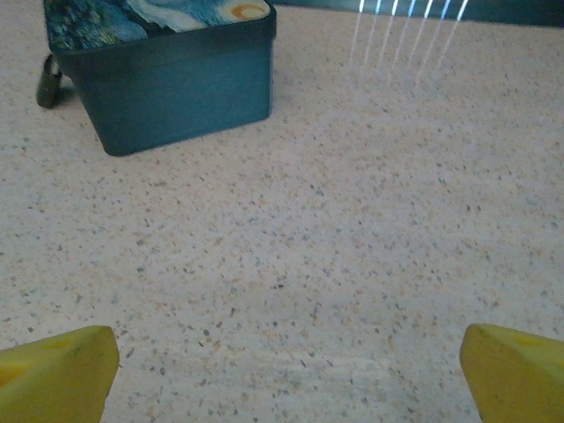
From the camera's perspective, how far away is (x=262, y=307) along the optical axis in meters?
0.17

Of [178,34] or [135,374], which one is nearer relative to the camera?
[135,374]

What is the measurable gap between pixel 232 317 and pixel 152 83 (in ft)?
0.47

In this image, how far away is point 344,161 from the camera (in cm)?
24.0

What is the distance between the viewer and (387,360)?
0.522 ft

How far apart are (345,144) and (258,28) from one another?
96 millimetres

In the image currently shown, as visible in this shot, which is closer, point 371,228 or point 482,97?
point 371,228

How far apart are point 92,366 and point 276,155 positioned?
0.18 m

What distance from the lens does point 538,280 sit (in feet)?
0.62

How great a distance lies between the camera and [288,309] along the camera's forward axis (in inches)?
6.79

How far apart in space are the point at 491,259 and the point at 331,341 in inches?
4.20

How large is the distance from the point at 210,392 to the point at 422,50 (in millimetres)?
350

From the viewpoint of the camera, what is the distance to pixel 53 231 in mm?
195

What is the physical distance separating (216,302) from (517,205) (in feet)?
0.65

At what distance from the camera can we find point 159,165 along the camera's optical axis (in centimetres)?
23.0

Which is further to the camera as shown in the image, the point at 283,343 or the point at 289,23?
the point at 289,23

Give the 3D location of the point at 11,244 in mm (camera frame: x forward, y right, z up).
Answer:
(189, -148, -18)

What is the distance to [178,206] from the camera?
0.21m

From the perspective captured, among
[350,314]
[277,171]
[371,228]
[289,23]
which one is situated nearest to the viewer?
[350,314]

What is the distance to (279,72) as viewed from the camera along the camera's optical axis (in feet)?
1.00

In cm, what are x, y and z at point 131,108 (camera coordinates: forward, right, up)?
(21.0, -9.1, 6.3)

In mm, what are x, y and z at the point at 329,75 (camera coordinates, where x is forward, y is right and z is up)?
(306, 42, 120)

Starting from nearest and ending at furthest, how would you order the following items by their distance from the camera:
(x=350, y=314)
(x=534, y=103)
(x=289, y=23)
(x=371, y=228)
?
(x=350, y=314)
(x=371, y=228)
(x=534, y=103)
(x=289, y=23)
